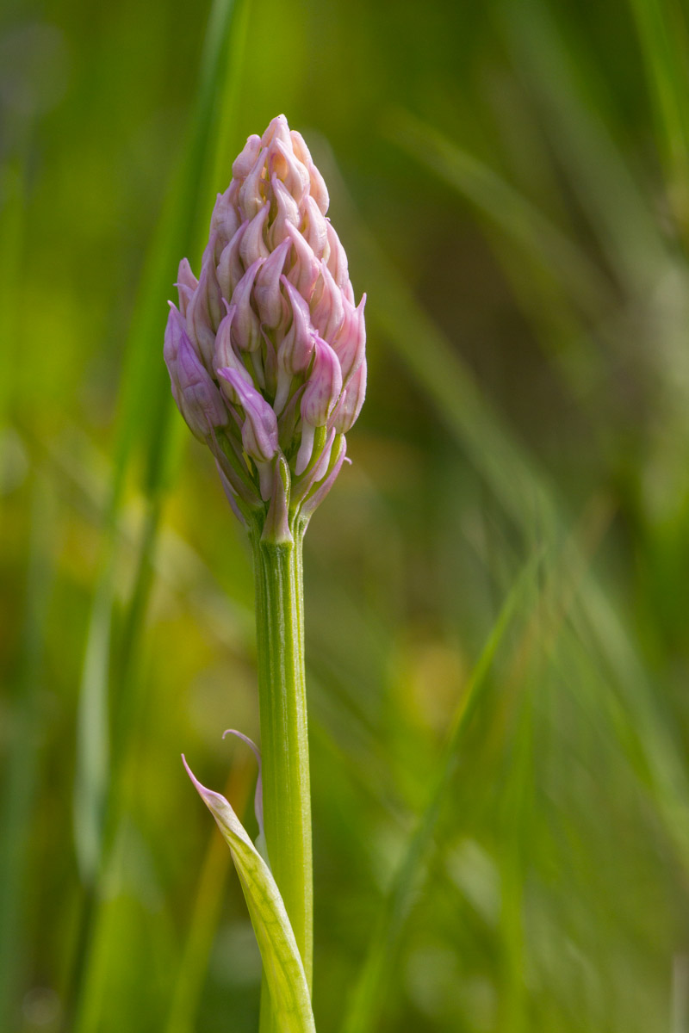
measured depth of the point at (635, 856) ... 208 mm
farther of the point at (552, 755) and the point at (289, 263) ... the point at (552, 755)
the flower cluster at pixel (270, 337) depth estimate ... 143 mm
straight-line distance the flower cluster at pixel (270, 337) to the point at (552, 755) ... 93 mm
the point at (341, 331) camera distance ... 144 mm
